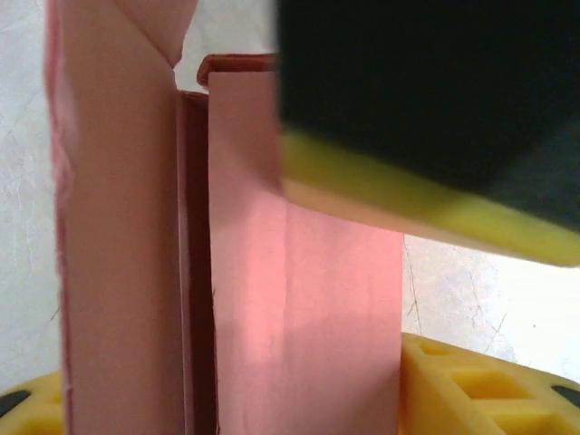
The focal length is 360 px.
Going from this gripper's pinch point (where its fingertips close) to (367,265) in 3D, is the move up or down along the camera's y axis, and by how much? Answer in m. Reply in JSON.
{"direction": "up", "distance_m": 0.026}

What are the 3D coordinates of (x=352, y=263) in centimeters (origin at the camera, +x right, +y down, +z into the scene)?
(1.4, 0.9, 7.1)

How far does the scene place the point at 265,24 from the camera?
0.172m

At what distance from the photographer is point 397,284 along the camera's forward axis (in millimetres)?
72

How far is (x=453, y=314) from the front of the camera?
16.9cm

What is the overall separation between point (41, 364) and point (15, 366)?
0.053 ft

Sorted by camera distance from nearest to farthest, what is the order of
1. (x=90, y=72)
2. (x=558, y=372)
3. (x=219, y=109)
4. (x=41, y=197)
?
(x=90, y=72) → (x=219, y=109) → (x=558, y=372) → (x=41, y=197)

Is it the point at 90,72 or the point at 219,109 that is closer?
the point at 90,72

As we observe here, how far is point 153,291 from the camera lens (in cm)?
6.1

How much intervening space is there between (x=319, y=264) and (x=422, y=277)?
0.117 m

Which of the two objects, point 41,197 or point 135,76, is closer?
point 135,76

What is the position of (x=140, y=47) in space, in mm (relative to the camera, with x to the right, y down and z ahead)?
(-23, -27, 56)

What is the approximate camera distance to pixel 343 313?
0.071 m

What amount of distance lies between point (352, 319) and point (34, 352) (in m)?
0.210

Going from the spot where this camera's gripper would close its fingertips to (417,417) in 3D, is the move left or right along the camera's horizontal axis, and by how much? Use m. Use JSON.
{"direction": "right", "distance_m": 0.027}

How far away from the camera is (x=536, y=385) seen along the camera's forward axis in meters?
0.063

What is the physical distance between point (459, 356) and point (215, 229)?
58 mm

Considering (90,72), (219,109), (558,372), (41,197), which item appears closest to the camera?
(90,72)

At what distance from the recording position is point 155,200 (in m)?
0.065

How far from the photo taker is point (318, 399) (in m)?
0.073

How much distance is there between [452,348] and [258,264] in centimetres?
4.8

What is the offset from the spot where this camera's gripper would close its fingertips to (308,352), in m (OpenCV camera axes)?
(0.004, -0.008, -0.021)

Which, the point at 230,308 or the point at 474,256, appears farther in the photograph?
the point at 474,256

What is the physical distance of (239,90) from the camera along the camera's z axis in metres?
0.070

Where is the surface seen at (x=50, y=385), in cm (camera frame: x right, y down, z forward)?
(-4.4, 3.1, 6.5)

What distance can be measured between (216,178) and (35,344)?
19.9 cm

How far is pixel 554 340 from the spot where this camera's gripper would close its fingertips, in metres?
0.145
